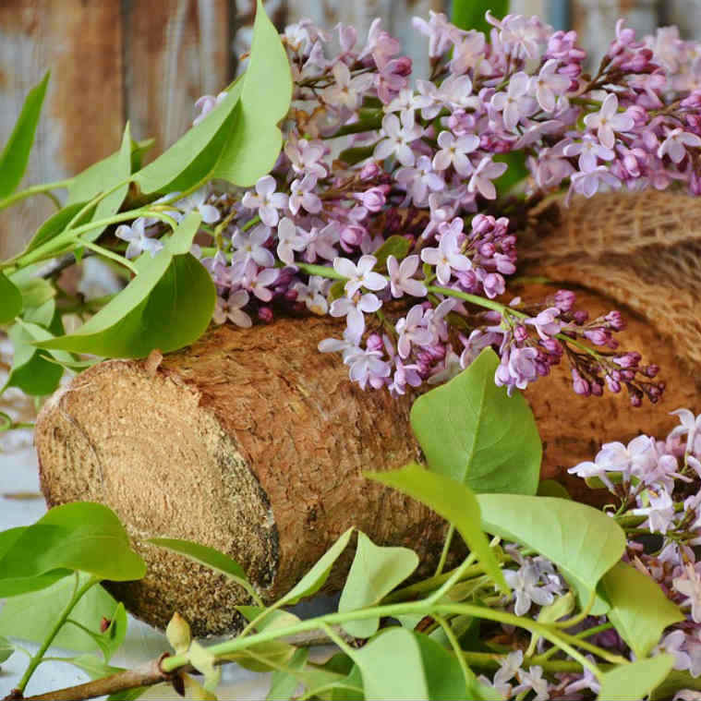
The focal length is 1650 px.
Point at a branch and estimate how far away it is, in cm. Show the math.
Pixel: (149, 675)
Endpoints: (6, 698), (327, 635)
Span in the image = √((327 − 6)² + (698 − 635)²) = 327 px
Actual span ≈ 7.9 cm
Depth = focal length × actual span ÷ span in the image = 1650 × 7.9 ÷ 327 = 39.9 cm
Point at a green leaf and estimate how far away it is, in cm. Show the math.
Pixel: (151, 306)
Endpoints: (42, 347), (203, 268)
Span in the image = √((203 − 42)² + (347 − 268)²) = 179 px
Actual span ≈ 4.7 cm
Depth = focal length × actual span ÷ span in the image = 1650 × 4.7 ÷ 179 = 43.3 cm
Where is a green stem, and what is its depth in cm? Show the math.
Pixel: (54, 629)
Endpoints: (14, 691), (92, 577)
Span in the image = √((92 − 14)² + (691 − 577)²) = 138 px
Actual span ≈ 3.4 cm
Depth = focal length × actual span ÷ span in the image = 1650 × 3.4 ÷ 138 = 40.7 cm
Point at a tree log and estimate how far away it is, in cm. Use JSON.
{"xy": [282, 456], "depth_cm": 44.6}
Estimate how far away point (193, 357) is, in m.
0.466
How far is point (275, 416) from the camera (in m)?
0.452
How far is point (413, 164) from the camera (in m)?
0.495
